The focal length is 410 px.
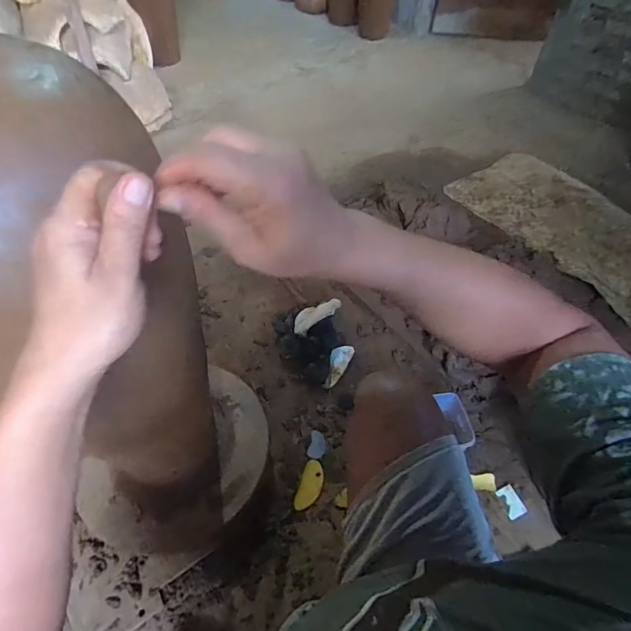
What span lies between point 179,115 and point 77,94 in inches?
68.63

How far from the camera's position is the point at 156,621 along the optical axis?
782 mm

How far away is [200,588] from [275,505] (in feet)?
0.673

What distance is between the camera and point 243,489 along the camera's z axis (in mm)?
854

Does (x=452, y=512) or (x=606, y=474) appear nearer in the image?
(x=606, y=474)

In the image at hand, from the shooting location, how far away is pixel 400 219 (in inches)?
52.95

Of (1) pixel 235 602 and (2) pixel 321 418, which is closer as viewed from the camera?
(1) pixel 235 602

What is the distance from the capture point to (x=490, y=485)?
951mm

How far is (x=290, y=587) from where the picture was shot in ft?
2.675

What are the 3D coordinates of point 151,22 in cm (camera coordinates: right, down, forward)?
(-78.0, -139.8, 197.2)

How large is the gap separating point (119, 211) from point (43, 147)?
4.08 inches

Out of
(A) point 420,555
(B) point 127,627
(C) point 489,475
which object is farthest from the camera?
(C) point 489,475

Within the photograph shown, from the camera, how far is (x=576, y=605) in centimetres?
21.6

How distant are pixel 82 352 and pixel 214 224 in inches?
4.41

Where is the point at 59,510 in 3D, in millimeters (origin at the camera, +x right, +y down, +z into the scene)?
(-170, 130, 275)

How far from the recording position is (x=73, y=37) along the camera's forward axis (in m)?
1.424

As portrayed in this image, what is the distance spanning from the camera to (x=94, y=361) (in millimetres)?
249

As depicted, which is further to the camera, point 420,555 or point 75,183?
point 420,555

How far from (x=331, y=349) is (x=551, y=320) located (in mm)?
797

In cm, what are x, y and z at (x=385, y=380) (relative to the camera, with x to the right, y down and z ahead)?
(9.8, 9.1, 57.7)

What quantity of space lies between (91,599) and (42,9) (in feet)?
5.887

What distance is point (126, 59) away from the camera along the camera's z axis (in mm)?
1628

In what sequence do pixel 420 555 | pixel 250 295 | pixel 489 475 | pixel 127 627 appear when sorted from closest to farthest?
1. pixel 420 555
2. pixel 127 627
3. pixel 489 475
4. pixel 250 295
